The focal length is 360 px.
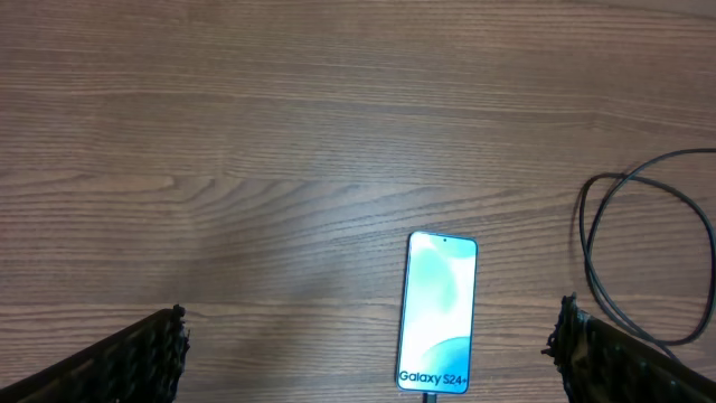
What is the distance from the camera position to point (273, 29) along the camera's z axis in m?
0.402

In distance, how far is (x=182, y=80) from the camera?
37.8cm

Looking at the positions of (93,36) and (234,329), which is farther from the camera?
(93,36)

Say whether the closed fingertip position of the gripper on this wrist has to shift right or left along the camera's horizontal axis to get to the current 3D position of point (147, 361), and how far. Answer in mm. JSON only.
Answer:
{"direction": "left", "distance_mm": 44}

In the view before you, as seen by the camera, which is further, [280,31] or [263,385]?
[280,31]

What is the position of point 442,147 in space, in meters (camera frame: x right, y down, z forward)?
(0.095, -0.062, 0.412)

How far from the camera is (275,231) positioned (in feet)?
1.210

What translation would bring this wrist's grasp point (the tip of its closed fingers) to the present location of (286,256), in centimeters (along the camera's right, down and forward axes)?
(-7.1, 2.1, 27.1)

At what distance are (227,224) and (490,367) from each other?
31.1 centimetres

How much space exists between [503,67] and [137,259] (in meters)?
0.456

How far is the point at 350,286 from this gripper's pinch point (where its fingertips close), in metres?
0.282

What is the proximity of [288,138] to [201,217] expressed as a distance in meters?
0.119

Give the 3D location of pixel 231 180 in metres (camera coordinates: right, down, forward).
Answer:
(-0.130, -0.022, 0.370)

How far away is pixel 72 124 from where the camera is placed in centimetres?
35.4

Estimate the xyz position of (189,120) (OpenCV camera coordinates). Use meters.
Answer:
(-0.174, -0.084, 0.373)

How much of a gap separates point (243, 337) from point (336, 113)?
248 mm

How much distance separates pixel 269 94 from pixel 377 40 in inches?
5.56

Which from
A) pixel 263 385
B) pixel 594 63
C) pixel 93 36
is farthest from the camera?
pixel 594 63

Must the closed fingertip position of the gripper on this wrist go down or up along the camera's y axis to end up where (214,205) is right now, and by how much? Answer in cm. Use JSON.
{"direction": "up", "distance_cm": 3.1}

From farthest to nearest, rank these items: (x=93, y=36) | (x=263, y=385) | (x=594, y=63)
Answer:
(x=594, y=63), (x=93, y=36), (x=263, y=385)

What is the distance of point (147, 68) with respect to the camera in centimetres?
37.4

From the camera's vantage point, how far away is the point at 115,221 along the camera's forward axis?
347mm

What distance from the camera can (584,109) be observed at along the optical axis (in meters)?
0.449

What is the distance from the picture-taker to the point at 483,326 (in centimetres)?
38.7

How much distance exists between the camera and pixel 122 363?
6.8cm

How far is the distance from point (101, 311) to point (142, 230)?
8.1cm

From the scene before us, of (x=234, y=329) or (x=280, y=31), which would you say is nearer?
(x=234, y=329)
